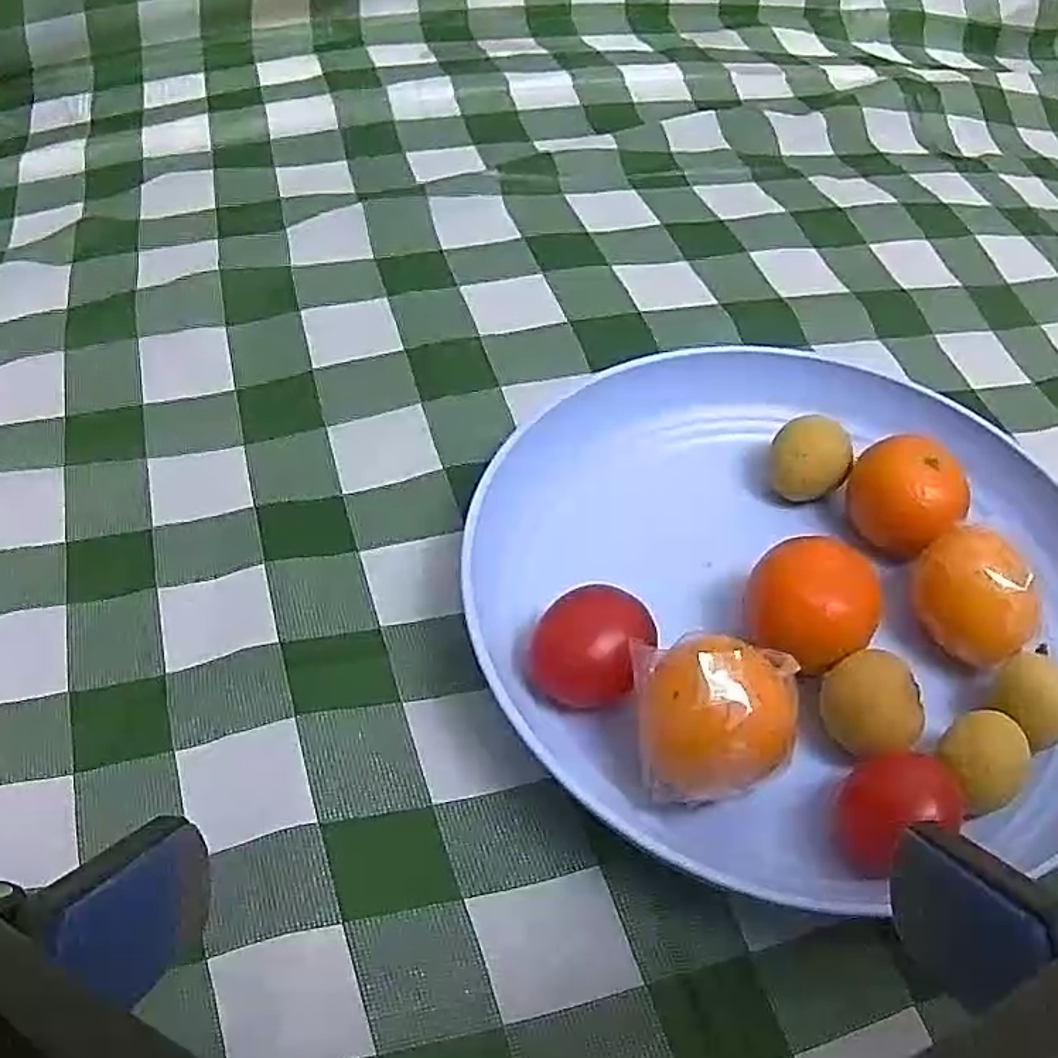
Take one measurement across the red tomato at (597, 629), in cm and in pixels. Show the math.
Actual span ~ 3.3 cm
Edge pixels: (559, 703), (619, 589)
Span in pixels = sqrt((619 - 559)**2 + (703 - 589)**2) = 129 px
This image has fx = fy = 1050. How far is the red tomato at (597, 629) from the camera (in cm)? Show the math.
Distance from the camera = focal length * actual span / span in pixels = 1050 * 3.3 / 129 = 26.9 cm
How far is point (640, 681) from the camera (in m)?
0.252
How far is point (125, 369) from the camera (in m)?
0.348
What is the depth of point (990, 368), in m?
0.400
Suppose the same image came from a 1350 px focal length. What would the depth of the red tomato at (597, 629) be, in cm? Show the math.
Distance from the camera = focal length * actual span / span in pixels = 1350 * 3.3 / 129 = 34.5 cm
